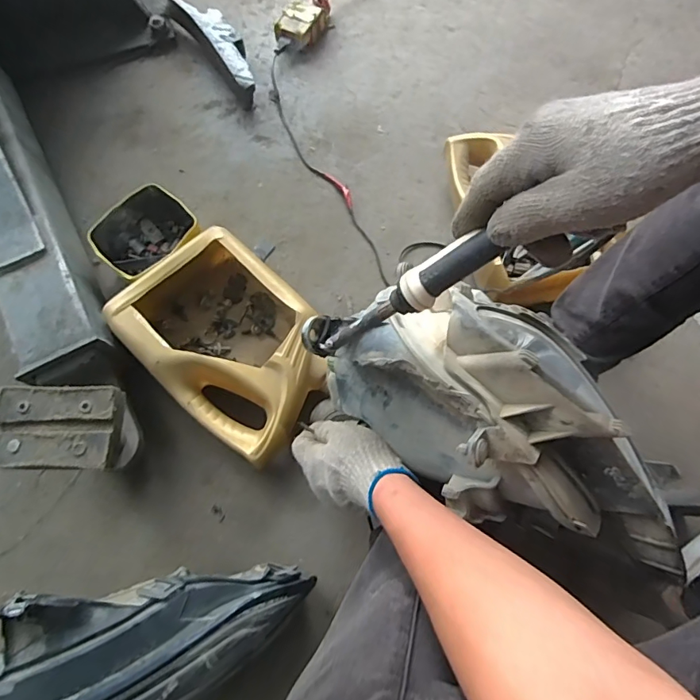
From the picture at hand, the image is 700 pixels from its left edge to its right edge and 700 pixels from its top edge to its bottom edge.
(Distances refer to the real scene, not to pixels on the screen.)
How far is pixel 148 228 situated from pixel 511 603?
0.70m

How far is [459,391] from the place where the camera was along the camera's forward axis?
1.225 feet

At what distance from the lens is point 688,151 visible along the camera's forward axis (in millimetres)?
224

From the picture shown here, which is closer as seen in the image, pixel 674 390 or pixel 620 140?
pixel 620 140

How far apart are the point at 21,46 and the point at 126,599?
940 millimetres

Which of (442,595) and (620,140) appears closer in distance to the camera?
(620,140)

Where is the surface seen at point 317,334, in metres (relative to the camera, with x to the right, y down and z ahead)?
(-0.029, -0.014, 0.421)

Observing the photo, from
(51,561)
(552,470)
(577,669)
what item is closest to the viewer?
(577,669)

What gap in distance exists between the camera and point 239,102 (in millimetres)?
857

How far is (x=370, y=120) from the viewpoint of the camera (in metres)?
0.84

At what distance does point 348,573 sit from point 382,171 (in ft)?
2.05

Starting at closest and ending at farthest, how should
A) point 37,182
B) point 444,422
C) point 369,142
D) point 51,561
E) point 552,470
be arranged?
1. point 552,470
2. point 444,422
3. point 51,561
4. point 37,182
5. point 369,142

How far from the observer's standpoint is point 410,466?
440 mm

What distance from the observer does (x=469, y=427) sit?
0.39m

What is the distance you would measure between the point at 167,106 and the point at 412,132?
0.45 metres

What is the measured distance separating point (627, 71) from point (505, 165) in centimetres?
87.1

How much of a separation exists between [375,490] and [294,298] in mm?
313

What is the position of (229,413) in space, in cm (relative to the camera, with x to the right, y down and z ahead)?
(-15.6, 8.3, 61.2)

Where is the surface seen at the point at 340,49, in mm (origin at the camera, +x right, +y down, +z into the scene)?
(-19, -572, 901)

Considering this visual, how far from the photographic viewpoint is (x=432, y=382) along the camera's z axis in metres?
0.39

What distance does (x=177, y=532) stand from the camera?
61.2 centimetres

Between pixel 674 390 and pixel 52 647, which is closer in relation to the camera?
pixel 52 647

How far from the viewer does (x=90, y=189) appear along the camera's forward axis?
81.0 cm
